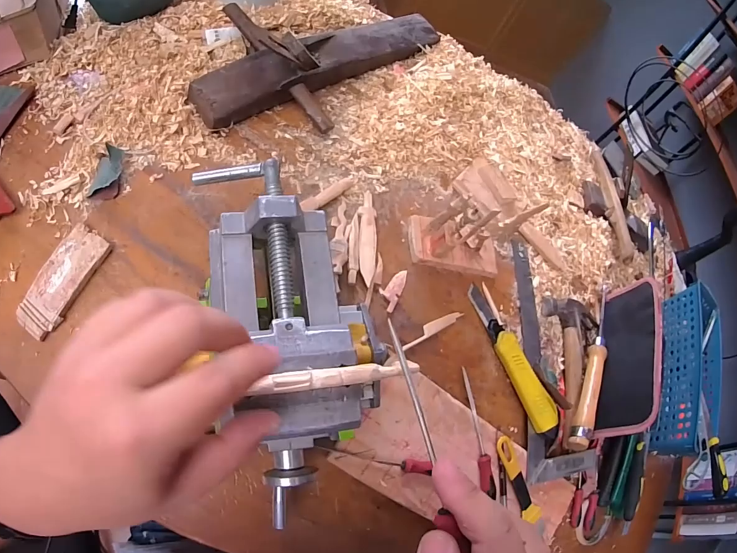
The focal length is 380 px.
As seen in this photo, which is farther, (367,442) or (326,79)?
(326,79)

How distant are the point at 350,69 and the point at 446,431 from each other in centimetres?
46.6

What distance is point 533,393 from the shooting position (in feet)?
1.258

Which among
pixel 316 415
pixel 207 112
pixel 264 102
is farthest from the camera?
pixel 264 102

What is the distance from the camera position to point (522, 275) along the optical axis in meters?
0.461

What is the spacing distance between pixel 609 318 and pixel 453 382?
0.261 m

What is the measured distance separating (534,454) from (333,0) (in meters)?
0.665

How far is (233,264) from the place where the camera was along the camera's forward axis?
0.240m

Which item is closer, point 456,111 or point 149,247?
point 149,247

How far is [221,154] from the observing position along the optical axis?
0.374m

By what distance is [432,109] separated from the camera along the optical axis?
46.4 cm

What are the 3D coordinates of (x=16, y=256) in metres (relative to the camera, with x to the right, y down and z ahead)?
(-0.346, -0.019, 0.261)

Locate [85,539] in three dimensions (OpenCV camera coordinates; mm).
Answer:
(-386, 399, 342)

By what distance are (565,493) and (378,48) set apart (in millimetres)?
630

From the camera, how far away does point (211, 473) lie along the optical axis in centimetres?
13.8

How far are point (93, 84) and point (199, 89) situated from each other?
171mm

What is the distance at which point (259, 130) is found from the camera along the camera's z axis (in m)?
0.403

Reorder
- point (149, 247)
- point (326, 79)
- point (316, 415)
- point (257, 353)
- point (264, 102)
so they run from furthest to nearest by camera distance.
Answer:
point (326, 79), point (264, 102), point (149, 247), point (316, 415), point (257, 353)

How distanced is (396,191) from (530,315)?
0.223 m

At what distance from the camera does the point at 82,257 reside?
28.0 cm

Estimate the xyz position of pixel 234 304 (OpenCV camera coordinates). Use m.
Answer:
(-0.084, 0.018, 0.232)

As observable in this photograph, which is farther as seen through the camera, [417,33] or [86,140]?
[417,33]

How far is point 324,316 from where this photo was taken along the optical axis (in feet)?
0.816
